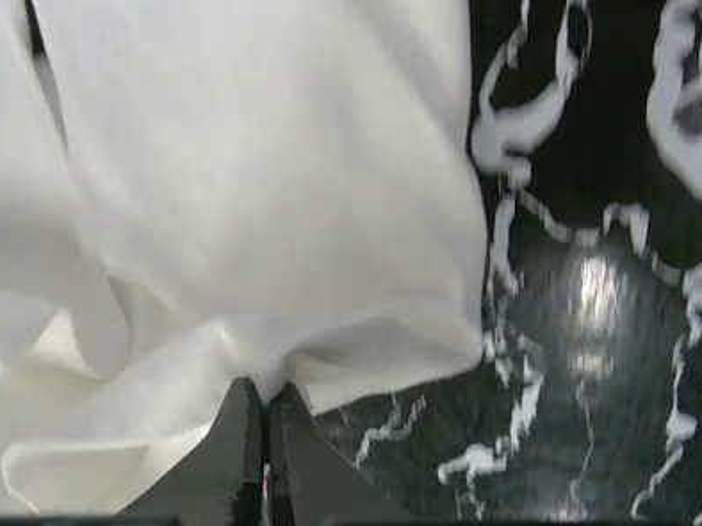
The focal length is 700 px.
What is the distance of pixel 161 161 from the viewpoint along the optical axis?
210 millimetres

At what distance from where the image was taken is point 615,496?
0.21m

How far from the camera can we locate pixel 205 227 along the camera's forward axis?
212mm

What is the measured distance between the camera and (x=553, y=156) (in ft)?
0.59

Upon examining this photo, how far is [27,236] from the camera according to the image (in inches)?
9.16

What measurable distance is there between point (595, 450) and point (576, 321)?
0.136ft

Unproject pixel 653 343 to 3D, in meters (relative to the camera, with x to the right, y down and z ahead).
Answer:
(0.079, 0.021, 0.191)

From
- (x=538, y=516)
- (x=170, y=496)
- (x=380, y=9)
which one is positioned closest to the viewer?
(x=170, y=496)

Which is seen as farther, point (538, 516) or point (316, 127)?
point (538, 516)

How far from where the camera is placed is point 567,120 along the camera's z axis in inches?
6.97

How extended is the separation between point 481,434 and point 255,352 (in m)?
0.09

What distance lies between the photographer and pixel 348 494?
3.37 inches

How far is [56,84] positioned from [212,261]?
7.4 centimetres

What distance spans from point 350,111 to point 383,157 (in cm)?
1.5

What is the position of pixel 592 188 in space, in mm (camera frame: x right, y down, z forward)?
(59, -18, 181)

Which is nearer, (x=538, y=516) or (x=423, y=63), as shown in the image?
(x=423, y=63)

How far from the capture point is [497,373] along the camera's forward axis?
0.21m

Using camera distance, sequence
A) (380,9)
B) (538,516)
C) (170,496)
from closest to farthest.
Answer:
(170,496)
(380,9)
(538,516)

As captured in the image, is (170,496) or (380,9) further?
(380,9)

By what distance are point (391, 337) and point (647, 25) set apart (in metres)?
0.10

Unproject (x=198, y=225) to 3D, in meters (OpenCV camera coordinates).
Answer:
(-0.047, -0.011, 0.213)

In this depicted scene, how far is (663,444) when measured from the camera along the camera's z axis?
0.656 ft

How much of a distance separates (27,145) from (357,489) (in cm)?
18.3
